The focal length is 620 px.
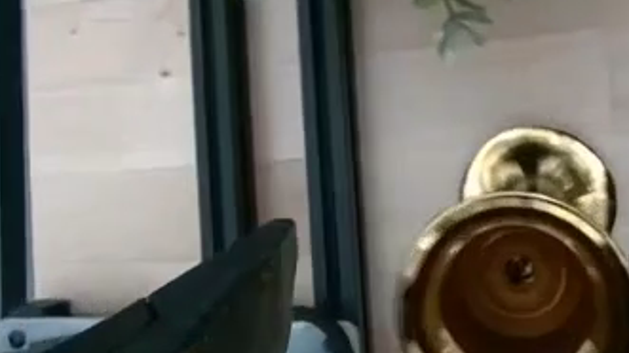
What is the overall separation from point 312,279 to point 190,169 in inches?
3.30

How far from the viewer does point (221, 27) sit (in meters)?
0.30

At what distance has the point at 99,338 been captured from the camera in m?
0.07

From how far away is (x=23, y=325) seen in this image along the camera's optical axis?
0.35 m

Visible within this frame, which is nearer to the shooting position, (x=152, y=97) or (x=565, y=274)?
(x=565, y=274)

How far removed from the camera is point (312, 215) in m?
0.29

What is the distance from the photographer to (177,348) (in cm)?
6.8

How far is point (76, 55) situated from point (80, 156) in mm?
55

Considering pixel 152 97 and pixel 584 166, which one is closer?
pixel 584 166

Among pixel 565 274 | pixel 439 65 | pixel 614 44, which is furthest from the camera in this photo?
pixel 439 65

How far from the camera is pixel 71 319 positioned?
339 millimetres

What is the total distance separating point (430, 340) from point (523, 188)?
0.577 feet

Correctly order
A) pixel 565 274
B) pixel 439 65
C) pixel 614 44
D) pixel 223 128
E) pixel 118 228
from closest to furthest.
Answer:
pixel 565 274 → pixel 614 44 → pixel 439 65 → pixel 223 128 → pixel 118 228

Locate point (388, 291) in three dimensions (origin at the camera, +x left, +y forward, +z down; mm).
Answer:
(-36, 293, 54)

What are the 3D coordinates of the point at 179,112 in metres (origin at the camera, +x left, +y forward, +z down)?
(0.067, 0.320, -0.033)

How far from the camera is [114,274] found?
0.34m

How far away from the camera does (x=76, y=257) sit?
1.169 ft

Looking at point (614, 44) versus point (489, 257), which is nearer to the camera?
point (489, 257)

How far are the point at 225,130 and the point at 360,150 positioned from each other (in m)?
0.07

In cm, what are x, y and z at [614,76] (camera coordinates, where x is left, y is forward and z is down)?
(-12.8, 24.6, -4.2)

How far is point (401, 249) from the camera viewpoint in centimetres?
29.0

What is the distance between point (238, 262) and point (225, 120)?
218mm

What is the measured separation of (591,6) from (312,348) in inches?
7.59
